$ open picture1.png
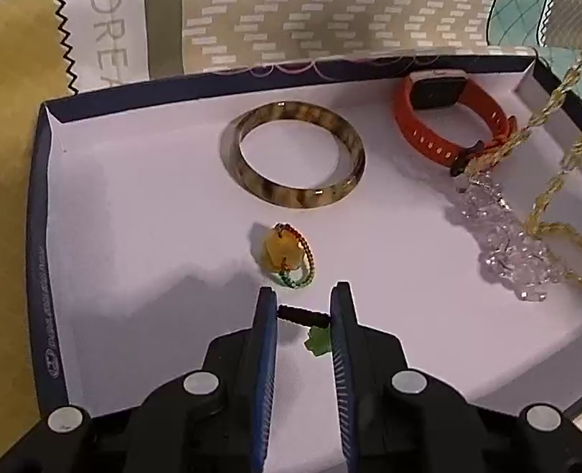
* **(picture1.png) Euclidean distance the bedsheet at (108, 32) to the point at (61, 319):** 172 mm
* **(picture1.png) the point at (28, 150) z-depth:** 187 mm
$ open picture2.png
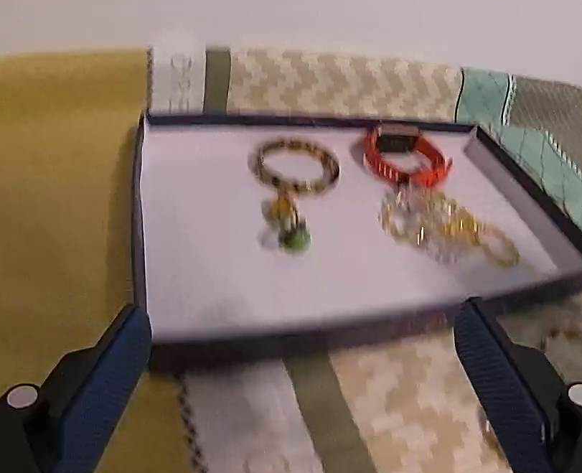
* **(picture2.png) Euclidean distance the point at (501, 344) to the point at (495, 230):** 244 mm
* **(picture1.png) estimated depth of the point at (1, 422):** 120 mm
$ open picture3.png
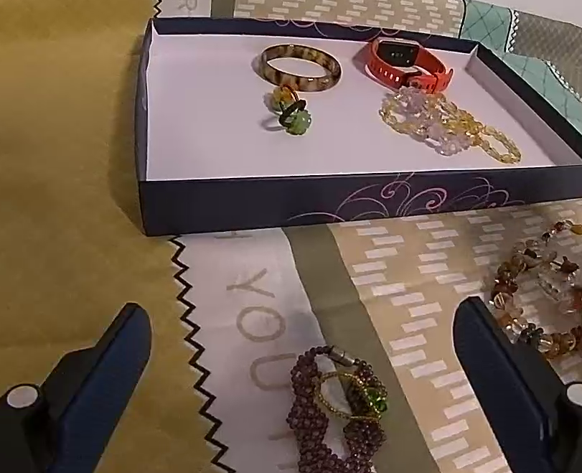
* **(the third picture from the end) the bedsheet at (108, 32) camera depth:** 221 mm
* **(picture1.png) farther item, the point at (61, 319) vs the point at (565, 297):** The point at (565, 297)
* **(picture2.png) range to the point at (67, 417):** 70 mm
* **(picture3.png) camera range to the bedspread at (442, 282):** 198 mm
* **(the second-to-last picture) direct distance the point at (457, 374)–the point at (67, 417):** 197 mm
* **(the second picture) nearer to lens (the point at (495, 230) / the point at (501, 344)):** The point at (501, 344)
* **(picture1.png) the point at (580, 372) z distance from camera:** 157 mm
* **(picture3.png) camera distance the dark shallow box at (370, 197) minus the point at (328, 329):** 31 mm
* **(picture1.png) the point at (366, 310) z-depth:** 164 mm
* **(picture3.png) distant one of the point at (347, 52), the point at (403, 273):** The point at (347, 52)
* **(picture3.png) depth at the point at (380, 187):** 201 mm
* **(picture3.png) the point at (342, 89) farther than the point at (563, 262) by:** 90 mm
